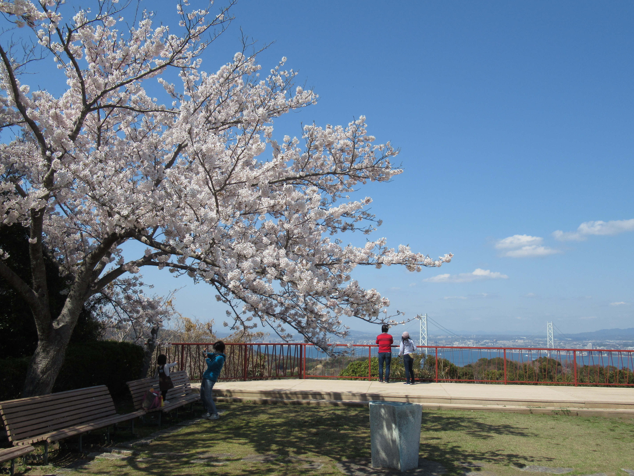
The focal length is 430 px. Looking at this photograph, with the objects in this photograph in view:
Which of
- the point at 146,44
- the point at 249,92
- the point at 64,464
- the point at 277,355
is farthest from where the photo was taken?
the point at 277,355

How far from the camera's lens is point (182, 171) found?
705 centimetres

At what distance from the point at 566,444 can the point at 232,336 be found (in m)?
12.3

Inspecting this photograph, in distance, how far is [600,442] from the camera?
6.82 meters

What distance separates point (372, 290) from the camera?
6.46m

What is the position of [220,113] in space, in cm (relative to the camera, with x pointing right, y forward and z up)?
(-182, 821, 234)

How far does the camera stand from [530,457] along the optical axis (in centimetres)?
591

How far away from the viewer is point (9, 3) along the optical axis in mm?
5348

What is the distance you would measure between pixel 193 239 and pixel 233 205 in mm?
1010

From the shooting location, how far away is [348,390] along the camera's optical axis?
1044 centimetres

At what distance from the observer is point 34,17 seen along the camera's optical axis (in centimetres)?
591

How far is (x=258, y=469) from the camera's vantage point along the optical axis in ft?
17.0

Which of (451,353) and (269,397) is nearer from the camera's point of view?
(269,397)

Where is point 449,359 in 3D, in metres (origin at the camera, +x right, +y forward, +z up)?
(4.16, 13.62, -3.79)

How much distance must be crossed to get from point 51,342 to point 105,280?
1.25 metres

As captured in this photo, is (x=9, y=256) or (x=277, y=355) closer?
(x=9, y=256)

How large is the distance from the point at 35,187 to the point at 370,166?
5678 mm

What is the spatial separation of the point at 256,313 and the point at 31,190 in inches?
139

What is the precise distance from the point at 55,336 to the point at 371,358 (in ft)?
28.9

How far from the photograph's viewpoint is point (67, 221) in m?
8.09

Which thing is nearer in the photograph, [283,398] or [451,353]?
[283,398]

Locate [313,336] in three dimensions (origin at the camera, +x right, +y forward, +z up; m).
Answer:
(-0.05, 6.48, -1.46)

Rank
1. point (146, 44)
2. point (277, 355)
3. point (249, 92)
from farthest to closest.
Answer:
point (277, 355), point (249, 92), point (146, 44)
